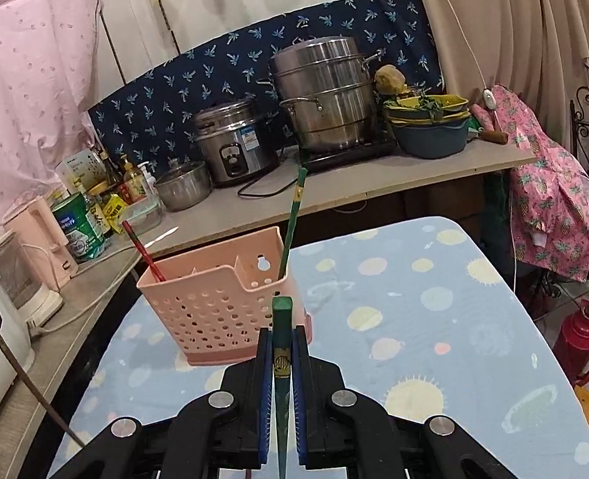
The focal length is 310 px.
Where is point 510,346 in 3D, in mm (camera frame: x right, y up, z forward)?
(246, -115, 279)

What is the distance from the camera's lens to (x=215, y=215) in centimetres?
82.5

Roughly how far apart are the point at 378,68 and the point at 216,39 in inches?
23.79

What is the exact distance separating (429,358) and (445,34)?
3.600ft

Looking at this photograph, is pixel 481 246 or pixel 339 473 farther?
pixel 481 246

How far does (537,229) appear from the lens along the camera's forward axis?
0.715m

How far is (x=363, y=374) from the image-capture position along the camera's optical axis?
32.4 centimetres

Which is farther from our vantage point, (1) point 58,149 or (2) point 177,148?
(2) point 177,148

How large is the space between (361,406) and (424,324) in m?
0.327

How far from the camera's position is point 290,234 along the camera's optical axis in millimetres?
369

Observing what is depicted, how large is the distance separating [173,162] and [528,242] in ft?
3.746

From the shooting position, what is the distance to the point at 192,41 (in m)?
1.082

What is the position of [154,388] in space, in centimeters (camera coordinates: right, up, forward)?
(-20.3, -21.4, 38.6)

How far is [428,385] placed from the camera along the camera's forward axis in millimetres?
282

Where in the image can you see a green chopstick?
[282, 376]

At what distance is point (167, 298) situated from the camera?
353 mm

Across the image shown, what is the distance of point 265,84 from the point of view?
1.090 meters

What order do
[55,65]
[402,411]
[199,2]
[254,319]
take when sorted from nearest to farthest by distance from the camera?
1. [402,411]
2. [254,319]
3. [55,65]
4. [199,2]
